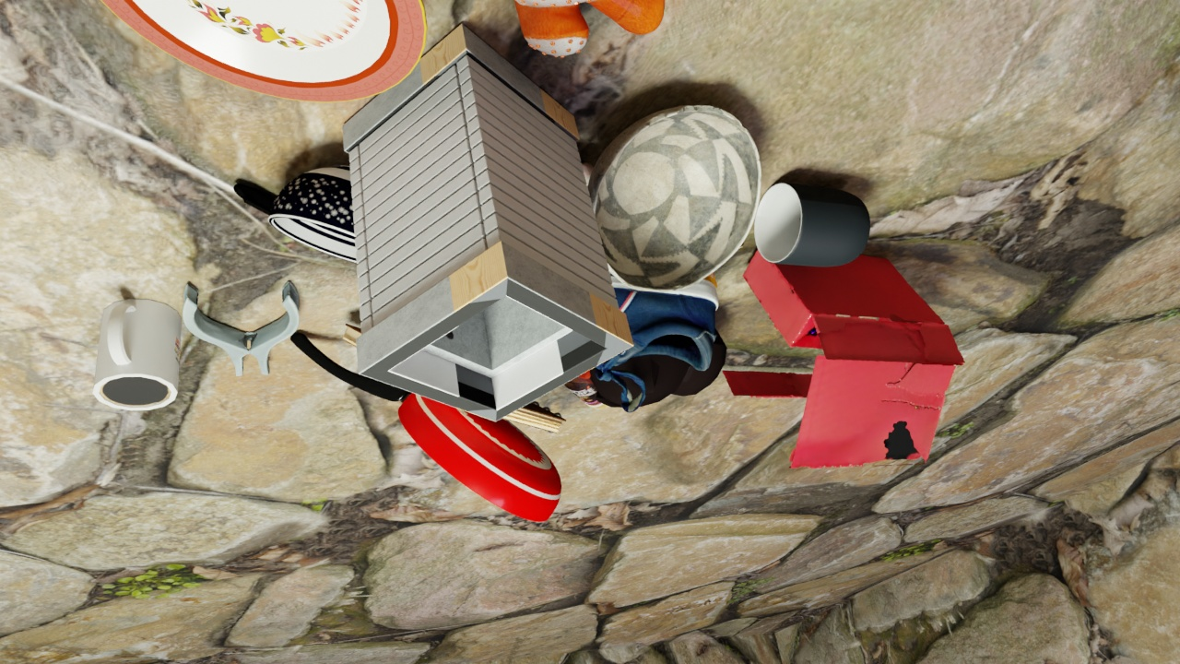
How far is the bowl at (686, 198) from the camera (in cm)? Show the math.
Endpoints: (676, 107), (676, 290)
Physical size ≈ 17.3 cm
Size in the image = 290 - 107 = 183 px
Focal length ≈ 850 px
Distance from the camera = focal length × physical size / size in the image = 850 × 17.3 / 183 = 80.4 cm
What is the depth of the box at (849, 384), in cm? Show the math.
Endpoints: (725, 372), (953, 372)
Physical size ≈ 25.8 cm
Size in the image = 953 - 725 = 228 px
Distance from the camera = focal length × physical size / size in the image = 850 × 25.8 / 228 = 96.2 cm
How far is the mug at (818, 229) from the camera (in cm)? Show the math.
Endpoints: (753, 224), (870, 224)
Physical size ≈ 12.7 cm
Size in the image = 870 - 753 = 117 px
Distance from the camera = focal length × physical size / size in the image = 850 × 12.7 / 117 = 92.3 cm
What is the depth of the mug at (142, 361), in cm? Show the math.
Endpoints: (136, 299), (136, 410)
Physical size ≈ 11.3 cm
Size in the image = 410 - 299 = 111 px
Distance from the camera = focal length × physical size / size in the image = 850 × 11.3 / 111 = 86.5 cm
